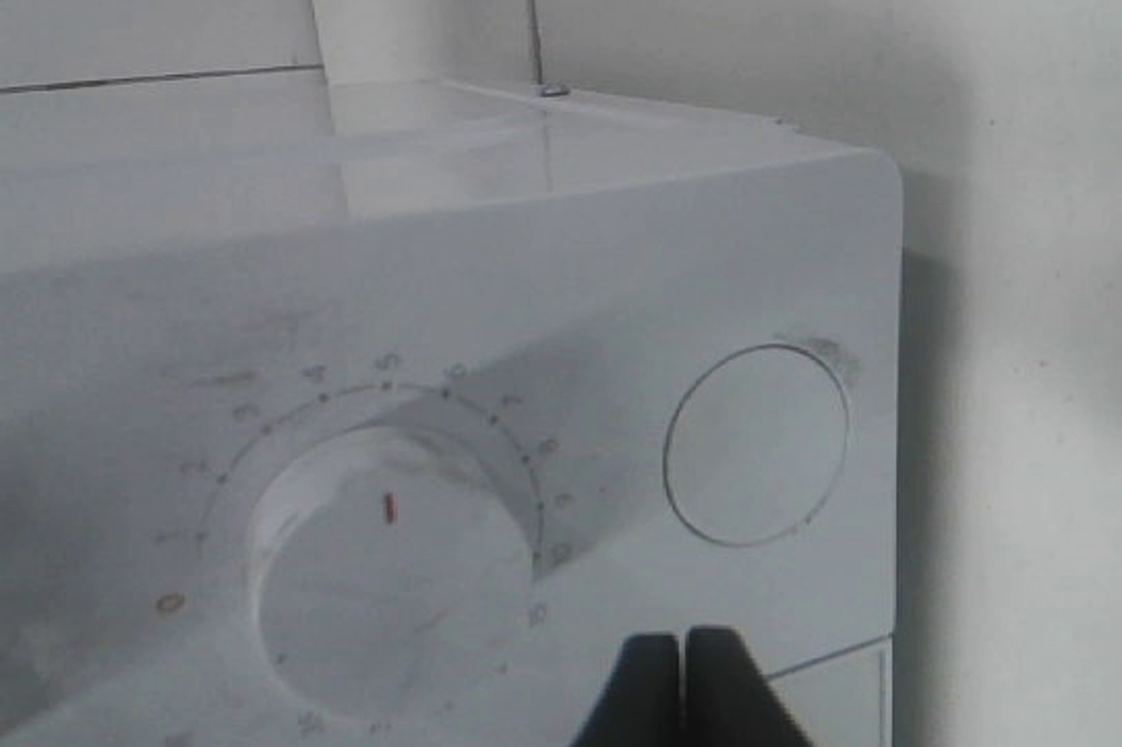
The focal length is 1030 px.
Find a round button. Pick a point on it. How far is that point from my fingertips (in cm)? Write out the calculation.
Where the fingertips would meet: at (664, 706), depth ~ 12.0 cm
Round button: at (758, 445), depth ~ 17.2 cm
Ahead = object depth - fingertip depth = 17.2 - 12.0 = 5.2 cm
Right of the fingertips ~ 1.6 cm
Down from the fingertips ~ -3.0 cm
Distance = sqrt(ahead**2 + right**2 + down**2) = sqrt(5.2**2 + 1.6**2 + (-3.0)**2) = 6.2 cm
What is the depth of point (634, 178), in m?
0.15
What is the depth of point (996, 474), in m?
0.18
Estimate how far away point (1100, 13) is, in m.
0.15
